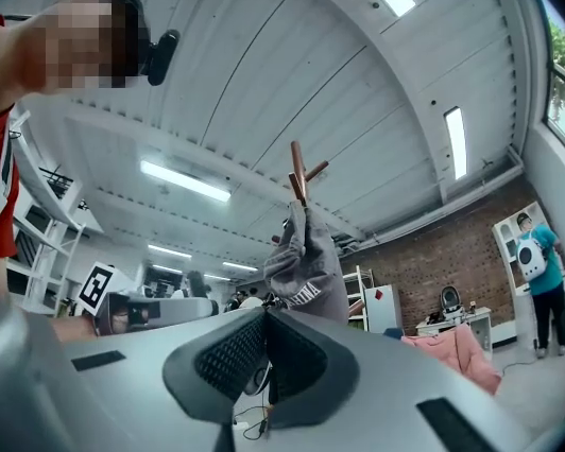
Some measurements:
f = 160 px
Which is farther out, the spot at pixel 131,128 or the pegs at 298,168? spot at pixel 131,128
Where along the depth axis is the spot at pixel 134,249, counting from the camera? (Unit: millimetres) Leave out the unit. 3549
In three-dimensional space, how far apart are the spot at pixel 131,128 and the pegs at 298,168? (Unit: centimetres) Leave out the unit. 210.1
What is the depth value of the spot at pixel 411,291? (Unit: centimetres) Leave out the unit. 256.1
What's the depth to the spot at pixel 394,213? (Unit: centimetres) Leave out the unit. 298.8
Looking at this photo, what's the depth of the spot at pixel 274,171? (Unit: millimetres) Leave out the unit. 2080
